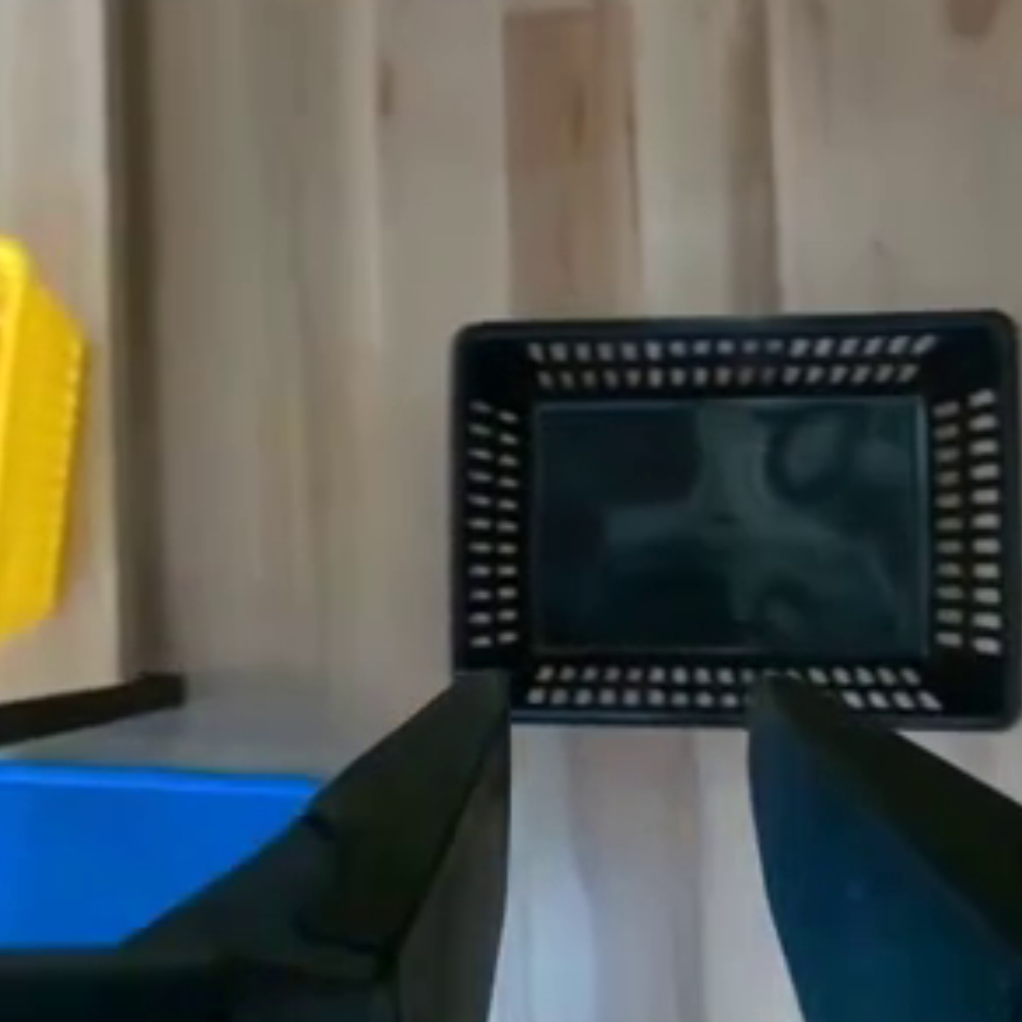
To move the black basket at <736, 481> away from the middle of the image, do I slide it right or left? right
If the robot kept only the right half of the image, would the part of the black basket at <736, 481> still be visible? yes
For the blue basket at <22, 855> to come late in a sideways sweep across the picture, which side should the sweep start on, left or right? right
